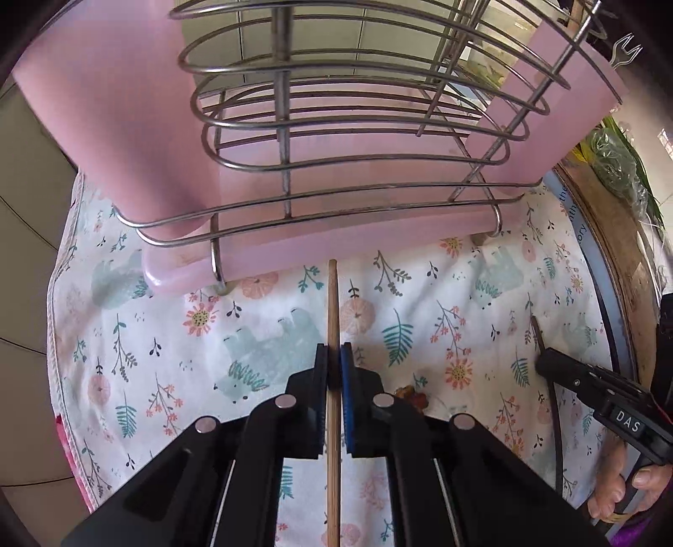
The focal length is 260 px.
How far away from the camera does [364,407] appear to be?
80mm

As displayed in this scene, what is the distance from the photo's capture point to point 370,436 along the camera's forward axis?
2.80 inches

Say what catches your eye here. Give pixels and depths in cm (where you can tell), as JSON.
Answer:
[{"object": "pink drip tray", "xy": [269, 253], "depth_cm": 12.4}, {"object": "dark chopstick", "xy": [536, 333], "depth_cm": 15.8}, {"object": "wire utensil rack", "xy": [337, 139]}, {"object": "light wooden chopstick", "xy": [333, 307], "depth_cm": 13.4}]

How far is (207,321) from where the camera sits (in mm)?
138

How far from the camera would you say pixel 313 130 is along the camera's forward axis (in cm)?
14.1

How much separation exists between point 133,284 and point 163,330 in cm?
4.3

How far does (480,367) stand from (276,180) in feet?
0.559

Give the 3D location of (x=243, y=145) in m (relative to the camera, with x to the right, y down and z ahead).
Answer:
(-0.056, -0.086, 0.135)

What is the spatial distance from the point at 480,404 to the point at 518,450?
0.191 feet

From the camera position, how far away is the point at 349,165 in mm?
136

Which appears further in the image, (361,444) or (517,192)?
(517,192)

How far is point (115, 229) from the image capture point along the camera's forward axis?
145 millimetres

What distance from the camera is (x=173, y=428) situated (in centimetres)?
11.2

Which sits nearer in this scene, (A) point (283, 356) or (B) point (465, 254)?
(A) point (283, 356)

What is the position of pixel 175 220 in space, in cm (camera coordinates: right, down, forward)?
(-7.0, -2.9, 9.6)

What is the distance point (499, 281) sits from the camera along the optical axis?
0.167 m

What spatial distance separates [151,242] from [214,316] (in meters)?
0.056

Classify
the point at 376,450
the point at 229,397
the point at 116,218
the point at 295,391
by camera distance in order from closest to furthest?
the point at 376,450 < the point at 295,391 < the point at 229,397 < the point at 116,218
